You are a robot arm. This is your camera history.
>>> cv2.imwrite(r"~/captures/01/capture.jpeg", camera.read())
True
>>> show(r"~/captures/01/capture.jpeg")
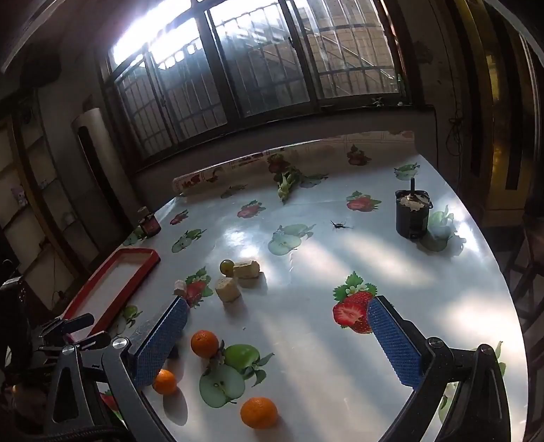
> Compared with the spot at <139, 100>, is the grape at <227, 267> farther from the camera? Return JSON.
{"answer": false}
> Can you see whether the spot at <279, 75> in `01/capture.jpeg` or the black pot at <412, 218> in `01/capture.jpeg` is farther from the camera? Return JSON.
{"answer": "spot at <279, 75> in `01/capture.jpeg`"}
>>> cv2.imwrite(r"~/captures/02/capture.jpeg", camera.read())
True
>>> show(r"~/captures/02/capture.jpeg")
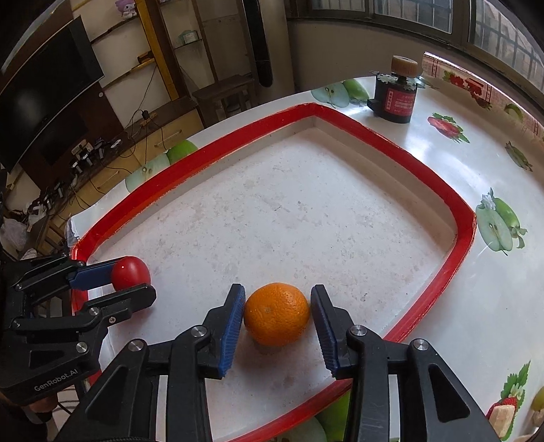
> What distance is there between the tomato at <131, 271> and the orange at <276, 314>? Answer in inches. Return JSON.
{"answer_in": 4.2}
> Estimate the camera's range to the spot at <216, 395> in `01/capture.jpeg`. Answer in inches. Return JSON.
{"answer_in": 7.0}
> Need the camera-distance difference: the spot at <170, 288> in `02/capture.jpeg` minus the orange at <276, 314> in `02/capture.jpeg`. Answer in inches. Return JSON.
{"answer_in": 1.8}
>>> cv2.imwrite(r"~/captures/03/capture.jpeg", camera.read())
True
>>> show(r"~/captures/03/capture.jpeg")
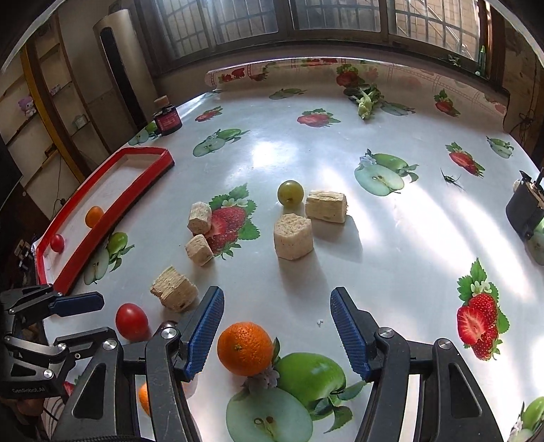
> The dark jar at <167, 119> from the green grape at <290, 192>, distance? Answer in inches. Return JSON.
{"answer_in": 15.5}
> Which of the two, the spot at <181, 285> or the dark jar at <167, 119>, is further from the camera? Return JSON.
{"answer": "dark jar at <167, 119>"}
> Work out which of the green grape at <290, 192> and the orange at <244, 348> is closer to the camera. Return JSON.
{"answer": "orange"}
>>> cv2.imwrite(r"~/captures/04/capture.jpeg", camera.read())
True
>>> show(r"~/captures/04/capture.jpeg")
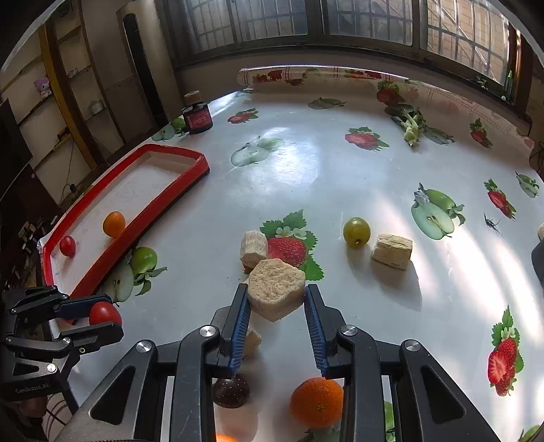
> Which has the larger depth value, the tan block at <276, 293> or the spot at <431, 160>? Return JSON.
{"answer": "spot at <431, 160>"}
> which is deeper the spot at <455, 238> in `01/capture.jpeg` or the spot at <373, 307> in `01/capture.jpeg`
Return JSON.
{"answer": "spot at <455, 238> in `01/capture.jpeg`"}
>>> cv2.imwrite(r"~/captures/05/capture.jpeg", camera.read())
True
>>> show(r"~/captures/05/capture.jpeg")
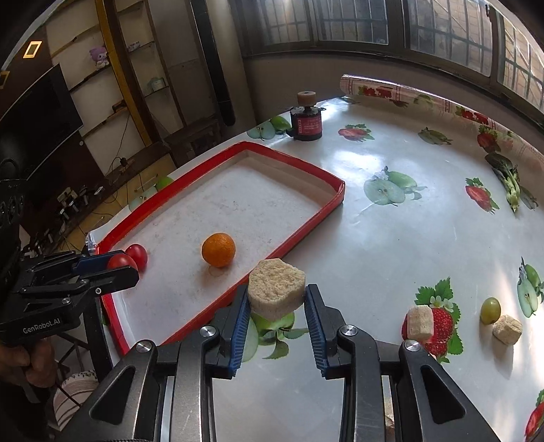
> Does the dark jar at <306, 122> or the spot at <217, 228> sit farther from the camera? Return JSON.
{"answer": "dark jar at <306, 122>"}
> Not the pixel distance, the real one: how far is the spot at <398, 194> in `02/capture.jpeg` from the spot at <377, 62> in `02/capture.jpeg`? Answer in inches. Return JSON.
{"answer_in": 57.7}
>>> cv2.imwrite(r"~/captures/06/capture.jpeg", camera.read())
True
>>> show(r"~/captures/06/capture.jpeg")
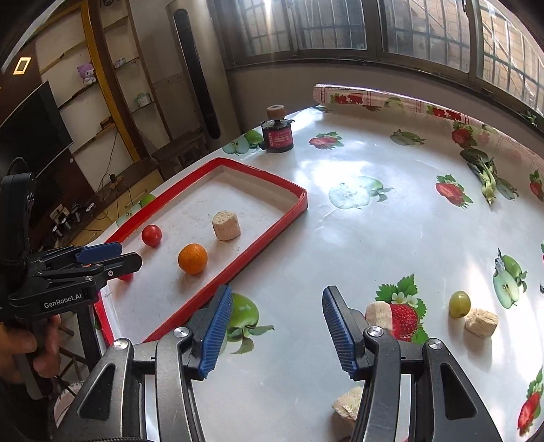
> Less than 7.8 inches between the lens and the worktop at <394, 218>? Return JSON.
{"answer": false}
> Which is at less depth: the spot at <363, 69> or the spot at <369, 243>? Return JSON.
{"answer": "spot at <369, 243>"}
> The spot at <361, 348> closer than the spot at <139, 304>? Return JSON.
{"answer": true}
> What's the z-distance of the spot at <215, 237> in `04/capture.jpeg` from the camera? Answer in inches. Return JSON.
{"answer_in": 8.7}
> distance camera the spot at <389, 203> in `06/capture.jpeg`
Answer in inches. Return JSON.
{"answer_in": 10.6}
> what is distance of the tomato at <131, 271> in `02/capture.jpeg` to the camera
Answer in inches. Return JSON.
{"answer_in": 5.0}
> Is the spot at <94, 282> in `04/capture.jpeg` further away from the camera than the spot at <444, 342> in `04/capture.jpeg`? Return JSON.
{"answer": true}
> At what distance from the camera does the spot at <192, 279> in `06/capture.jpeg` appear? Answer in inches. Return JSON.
{"answer_in": 9.3}
